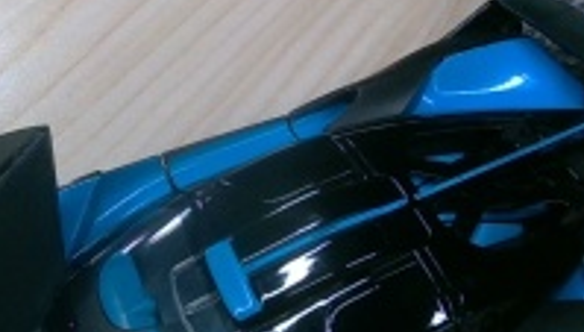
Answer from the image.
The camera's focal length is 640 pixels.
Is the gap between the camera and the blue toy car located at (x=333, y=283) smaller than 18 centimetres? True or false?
True.
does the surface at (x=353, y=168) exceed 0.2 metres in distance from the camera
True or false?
False.
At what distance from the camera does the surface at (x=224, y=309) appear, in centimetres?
8.8 centimetres.
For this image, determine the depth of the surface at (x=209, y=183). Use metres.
0.102 metres.
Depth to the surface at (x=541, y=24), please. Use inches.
4.8 inches.
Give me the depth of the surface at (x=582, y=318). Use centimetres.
9.4 centimetres.
